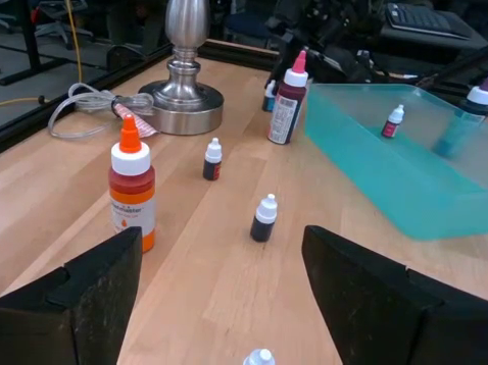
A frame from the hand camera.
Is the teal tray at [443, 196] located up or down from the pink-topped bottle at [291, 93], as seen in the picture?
down
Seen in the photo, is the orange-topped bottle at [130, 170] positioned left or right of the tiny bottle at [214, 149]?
left
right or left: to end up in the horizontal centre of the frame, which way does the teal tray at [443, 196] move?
left
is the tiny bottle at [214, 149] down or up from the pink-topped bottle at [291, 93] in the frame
down
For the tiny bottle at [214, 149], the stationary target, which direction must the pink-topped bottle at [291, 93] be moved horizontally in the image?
left
